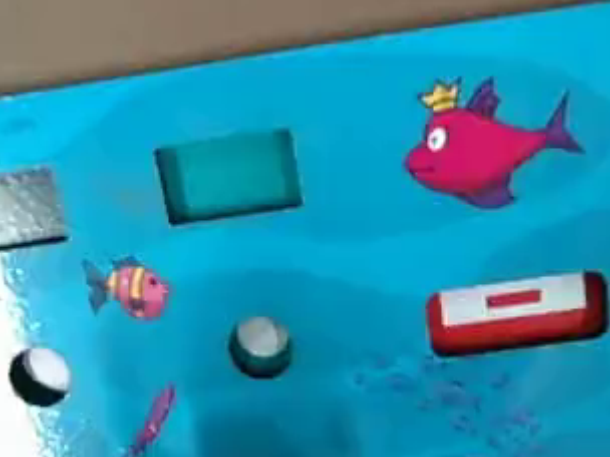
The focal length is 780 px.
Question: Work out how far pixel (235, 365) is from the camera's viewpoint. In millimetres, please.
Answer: Approximately 154 mm

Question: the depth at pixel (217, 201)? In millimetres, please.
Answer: Approximately 150 mm

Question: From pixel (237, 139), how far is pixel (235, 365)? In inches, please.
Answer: Approximately 1.7 in

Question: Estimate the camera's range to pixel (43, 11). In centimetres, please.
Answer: Approximately 14.9 cm

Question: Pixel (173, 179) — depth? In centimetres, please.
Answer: Approximately 15.0 cm

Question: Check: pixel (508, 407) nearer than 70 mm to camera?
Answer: No

